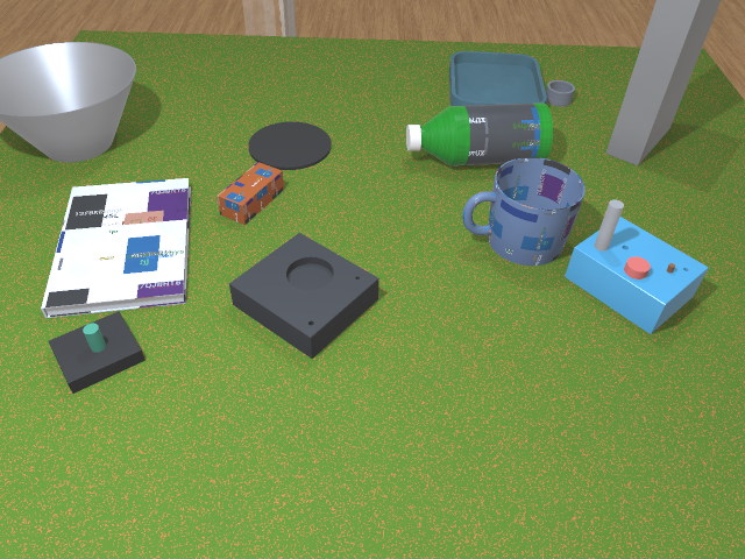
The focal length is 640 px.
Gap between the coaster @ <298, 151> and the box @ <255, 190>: 2.8 centimetres
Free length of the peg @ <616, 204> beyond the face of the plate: 5.1 centimetres
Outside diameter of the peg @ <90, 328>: 1.2 centimetres
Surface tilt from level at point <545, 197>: 86 degrees
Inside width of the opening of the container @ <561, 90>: 3.1 centimetres
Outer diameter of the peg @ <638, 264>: 2.1 centimetres
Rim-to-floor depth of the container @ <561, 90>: 1.5 centimetres
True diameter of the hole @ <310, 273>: 4.4 centimetres
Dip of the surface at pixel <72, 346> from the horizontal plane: 0 degrees
